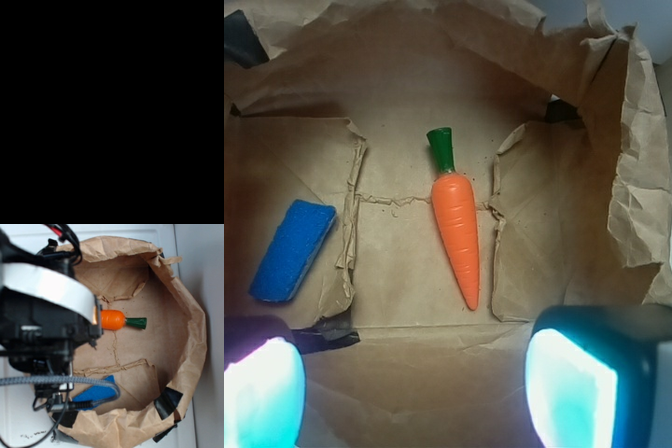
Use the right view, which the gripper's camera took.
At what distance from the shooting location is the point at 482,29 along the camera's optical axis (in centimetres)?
17.1

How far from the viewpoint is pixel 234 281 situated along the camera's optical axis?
0.192 m

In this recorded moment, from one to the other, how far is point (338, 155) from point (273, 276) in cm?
9.5

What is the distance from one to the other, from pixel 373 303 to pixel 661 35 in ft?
0.894

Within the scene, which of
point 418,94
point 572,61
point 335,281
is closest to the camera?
point 572,61

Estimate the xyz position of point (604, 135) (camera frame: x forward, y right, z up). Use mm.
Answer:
(193, 94, 53)

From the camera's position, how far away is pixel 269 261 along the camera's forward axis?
0.182m

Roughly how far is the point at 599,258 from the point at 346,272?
0.553 feet

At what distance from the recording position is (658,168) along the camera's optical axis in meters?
0.142

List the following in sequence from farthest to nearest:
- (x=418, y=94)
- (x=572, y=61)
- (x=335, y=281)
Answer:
(x=418, y=94)
(x=335, y=281)
(x=572, y=61)

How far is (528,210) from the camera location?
0.239 m

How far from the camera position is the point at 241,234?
197 mm

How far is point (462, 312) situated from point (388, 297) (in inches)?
2.12

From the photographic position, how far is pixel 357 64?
0.201 meters

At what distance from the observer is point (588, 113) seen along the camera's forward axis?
0.191m

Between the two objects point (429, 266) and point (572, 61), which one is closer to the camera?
point (572, 61)

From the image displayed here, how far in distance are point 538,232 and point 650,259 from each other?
0.335 feet

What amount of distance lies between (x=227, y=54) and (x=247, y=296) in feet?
0.503

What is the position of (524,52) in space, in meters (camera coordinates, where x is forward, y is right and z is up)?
(0.174, 0.043, 0.096)

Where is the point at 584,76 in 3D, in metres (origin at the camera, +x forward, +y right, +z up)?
(0.159, 0.069, 0.074)

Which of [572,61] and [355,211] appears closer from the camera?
[572,61]

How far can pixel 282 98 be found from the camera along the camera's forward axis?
0.663 feet
